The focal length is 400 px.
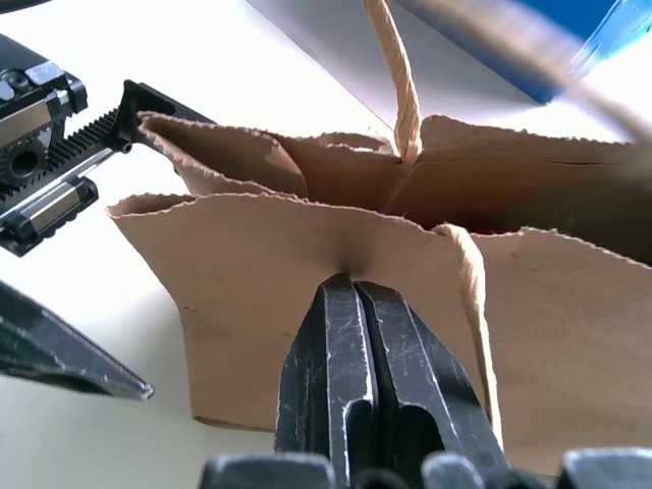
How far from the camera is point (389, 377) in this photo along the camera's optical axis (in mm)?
60

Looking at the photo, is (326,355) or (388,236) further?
(388,236)

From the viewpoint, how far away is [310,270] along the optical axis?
9.9 centimetres

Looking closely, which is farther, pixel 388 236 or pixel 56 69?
pixel 56 69

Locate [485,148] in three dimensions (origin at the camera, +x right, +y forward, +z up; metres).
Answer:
(0.037, 0.090, 0.022)

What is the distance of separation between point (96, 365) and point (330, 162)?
0.074 m

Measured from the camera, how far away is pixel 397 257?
0.296 feet

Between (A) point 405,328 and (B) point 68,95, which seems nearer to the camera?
(A) point 405,328

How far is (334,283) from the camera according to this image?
8.2 centimetres

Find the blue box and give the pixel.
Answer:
(595,14)

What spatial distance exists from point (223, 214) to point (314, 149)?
0.087 ft

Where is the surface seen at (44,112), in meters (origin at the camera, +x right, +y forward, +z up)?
(-0.083, 0.120, 0.040)

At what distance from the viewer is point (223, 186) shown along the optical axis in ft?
0.306

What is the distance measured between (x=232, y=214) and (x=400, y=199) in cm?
4.4

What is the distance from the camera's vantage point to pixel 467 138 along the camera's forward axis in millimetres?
89

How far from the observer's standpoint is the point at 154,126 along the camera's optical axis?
96 millimetres

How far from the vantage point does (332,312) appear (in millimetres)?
71

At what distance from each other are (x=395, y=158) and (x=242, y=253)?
0.043 metres
